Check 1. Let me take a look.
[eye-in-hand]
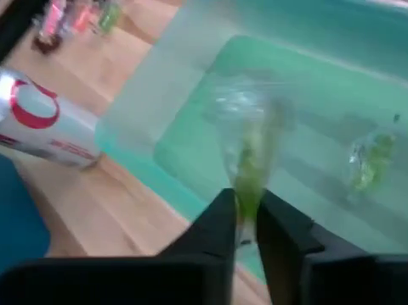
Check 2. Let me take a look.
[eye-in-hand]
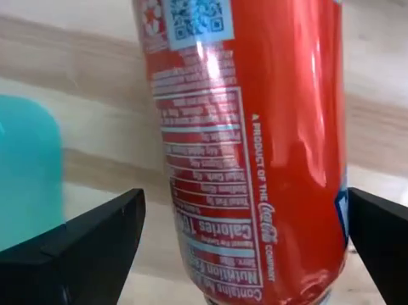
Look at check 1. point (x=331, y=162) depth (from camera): 207 mm
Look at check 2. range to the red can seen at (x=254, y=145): 72 mm
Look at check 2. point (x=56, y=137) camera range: 136 mm
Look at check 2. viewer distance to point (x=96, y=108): 134 mm
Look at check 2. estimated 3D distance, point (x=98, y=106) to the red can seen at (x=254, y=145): 91 mm
